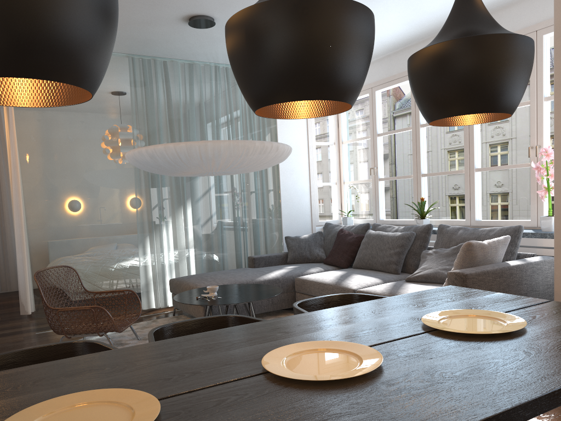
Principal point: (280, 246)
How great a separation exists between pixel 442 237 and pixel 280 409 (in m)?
3.52

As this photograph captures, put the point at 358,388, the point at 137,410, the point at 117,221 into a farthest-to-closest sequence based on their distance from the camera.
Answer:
1. the point at 117,221
2. the point at 358,388
3. the point at 137,410

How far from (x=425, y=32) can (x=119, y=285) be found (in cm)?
409

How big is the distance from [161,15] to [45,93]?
3.38m

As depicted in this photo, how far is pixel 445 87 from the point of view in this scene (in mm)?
1570

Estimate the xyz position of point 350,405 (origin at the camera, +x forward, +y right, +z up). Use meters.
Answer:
(1.13, 0.16, -0.37)

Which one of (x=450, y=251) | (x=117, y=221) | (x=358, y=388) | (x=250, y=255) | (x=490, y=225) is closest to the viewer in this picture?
(x=358, y=388)

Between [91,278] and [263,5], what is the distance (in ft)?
14.4

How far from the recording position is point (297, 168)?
6182mm

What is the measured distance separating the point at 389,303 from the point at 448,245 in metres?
2.24

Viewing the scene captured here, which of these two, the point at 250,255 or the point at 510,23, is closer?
the point at 510,23

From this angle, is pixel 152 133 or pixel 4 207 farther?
pixel 4 207

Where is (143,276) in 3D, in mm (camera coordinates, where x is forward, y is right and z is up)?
(5267, -1492, -322)

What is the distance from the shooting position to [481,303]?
2085 mm

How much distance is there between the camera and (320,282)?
14.8ft

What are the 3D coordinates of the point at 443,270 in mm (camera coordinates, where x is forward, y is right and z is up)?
(3887, 1308, -189)

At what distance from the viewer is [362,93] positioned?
19.7ft

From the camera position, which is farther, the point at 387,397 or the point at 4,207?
the point at 4,207

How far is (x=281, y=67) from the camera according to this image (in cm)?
119

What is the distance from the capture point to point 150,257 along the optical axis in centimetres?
530

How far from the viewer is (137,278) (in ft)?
17.2

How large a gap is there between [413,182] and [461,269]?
7.73 feet

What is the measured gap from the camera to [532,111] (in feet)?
13.6
